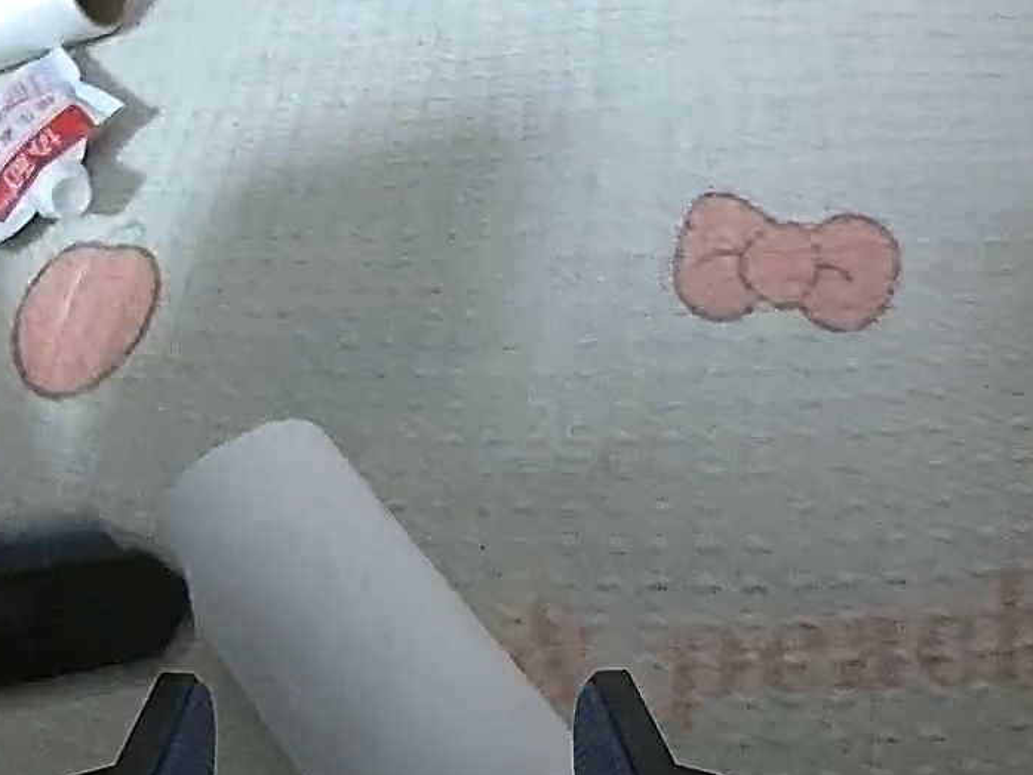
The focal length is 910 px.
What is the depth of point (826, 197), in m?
0.21
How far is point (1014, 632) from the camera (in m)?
0.16
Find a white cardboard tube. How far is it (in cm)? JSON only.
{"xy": [437, 760], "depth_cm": 16.0}
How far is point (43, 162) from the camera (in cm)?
28.8
